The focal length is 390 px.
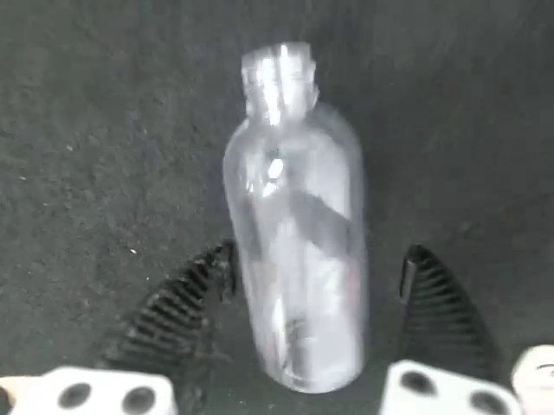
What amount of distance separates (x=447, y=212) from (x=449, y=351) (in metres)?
0.074

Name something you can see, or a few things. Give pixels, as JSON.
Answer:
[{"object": "uncapped bottle", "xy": [294, 200]}]

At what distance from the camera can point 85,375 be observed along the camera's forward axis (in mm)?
78

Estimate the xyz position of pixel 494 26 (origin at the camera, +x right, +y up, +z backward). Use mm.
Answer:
(68, 55, -121)

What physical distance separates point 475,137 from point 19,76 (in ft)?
0.510

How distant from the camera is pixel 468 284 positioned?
163mm

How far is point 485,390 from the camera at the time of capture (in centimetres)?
7.3

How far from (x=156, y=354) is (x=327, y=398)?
0.130m

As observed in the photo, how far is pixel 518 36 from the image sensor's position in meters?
0.122

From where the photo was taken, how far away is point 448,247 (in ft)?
0.511

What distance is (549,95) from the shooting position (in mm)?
129

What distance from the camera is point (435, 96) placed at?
0.131 meters

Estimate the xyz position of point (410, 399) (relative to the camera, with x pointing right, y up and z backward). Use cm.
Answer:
(2.6, -3.6, -7.3)

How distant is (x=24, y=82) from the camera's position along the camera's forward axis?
13.2 centimetres

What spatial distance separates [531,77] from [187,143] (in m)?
0.116

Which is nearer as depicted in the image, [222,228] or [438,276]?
[438,276]

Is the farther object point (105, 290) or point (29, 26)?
point (105, 290)
